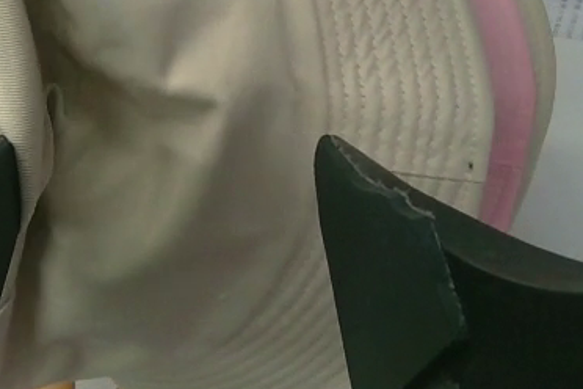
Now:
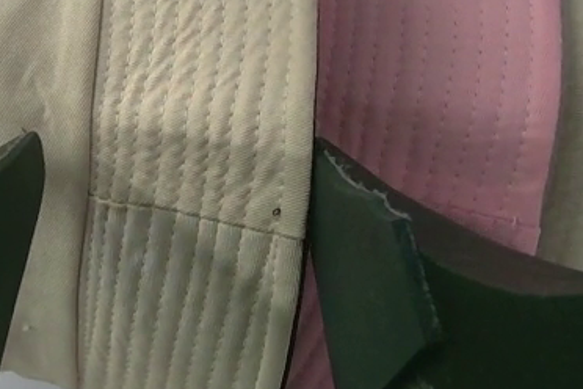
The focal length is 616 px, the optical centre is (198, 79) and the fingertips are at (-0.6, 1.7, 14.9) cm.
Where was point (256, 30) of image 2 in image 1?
[436, 36]
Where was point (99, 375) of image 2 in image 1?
[253, 336]
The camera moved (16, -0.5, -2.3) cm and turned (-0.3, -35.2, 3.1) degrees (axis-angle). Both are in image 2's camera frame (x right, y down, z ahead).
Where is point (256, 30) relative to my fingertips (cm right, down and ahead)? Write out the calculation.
Match in image 1: (436, 36)
Lens distortion: small
Without the rotation = (436, 36) rotated by (0.3, 35.2, -3.1) degrees = (1116, -35)
Parallax in x = 1116 − 256 = 860 px
Pixels from centre = 1116 − 198 = 918 px
Depth = (focal length × move right − pixels from centre × move ahead) ÷ parallax = (616 × 16 − 918 × (-2.3)) ÷ 860 = (9856 − (-2111.4)) ÷ 860 = 11967.4 ÷ 860 = 13.9 cm
Right of the camera = (x − centre x) × depth ÷ focal length = (256 − 198) × 13.9 ÷ 616 = 1.3 cm
Down from the camera = (y − centre y) × depth ÷ focal length = (30 − 79) × 13.9 ÷ 616 = -1.1 cm
Offset = (right, down, depth) − fingertips = (1.3, -1.1, 13.9) − (-0.6, 1.7, 14.9) = (1.9, -2.8, -1.0) cm
Between the fingers? no
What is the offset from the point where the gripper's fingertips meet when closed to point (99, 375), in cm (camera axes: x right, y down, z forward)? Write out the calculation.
Match in image 1: (253, 336)
Lens distortion: small
Without the rotation = (253, 336) rotated by (0.3, 35.2, -3.1) degrees = (741, 396)
Parallax in x = 741 − 99 = 642 px
Pixels from centre = 741 − 198 = 543 px
Depth = (focal length × move right − pixels from centre × move ahead) ÷ parallax = (616 × 16 − 543 × (-2.3)) ÷ 642 = (9856 − (-1248.9)) ÷ 642 = 11104.9 ÷ 642 = 17.3 cm
Right of the camera = (x − centre x) × depth ÷ focal length = (99 − 198) × 17.3 ÷ 616 = -2.8 cm
Down from the camera = (y − centre y) × depth ÷ focal length = (375 − 79) × 17.3 ÷ 616 = 8.3 cm
Offset = (right, down, depth) − fingertips = (-2.8, 8.3, 17.3) − (-0.6, 1.7, 14.9) = (-2.2, 6.6, 2.4) cm
Between the fingers? no
